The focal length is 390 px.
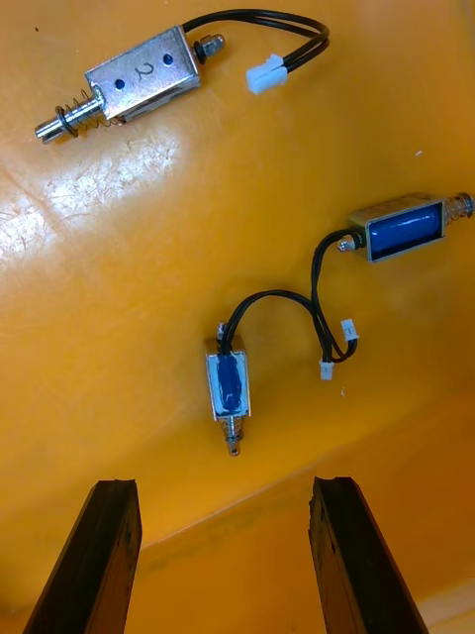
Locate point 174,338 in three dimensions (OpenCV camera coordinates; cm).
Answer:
(-2.1, 1.2, 15.4)

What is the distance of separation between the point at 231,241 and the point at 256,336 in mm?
40

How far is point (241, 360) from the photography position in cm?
14.7

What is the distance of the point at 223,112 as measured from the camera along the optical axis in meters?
0.127

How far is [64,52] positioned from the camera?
118 millimetres

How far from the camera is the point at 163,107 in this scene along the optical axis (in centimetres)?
12.5

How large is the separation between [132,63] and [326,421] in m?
0.153

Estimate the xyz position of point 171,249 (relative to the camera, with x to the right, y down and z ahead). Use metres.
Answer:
(-0.020, -0.021, 0.141)

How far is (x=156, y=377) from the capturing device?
0.522 feet

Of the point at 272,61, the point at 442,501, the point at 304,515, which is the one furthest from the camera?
the point at 304,515

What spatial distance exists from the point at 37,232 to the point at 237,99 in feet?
0.269

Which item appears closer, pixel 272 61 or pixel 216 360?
pixel 272 61

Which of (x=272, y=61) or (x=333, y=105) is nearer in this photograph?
(x=272, y=61)

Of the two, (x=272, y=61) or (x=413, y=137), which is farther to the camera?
(x=413, y=137)

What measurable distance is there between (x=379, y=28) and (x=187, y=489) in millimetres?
195

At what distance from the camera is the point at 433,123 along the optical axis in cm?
13.3

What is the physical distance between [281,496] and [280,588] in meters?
0.037

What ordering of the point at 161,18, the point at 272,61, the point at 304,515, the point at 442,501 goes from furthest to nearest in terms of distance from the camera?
the point at 304,515, the point at 442,501, the point at 161,18, the point at 272,61

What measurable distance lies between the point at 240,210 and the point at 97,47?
0.219 feet

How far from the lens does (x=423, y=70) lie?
0.416 ft

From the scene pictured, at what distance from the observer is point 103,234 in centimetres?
13.7

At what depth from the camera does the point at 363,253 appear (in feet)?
0.445

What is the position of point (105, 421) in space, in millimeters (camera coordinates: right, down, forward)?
(-52, 48, 165)
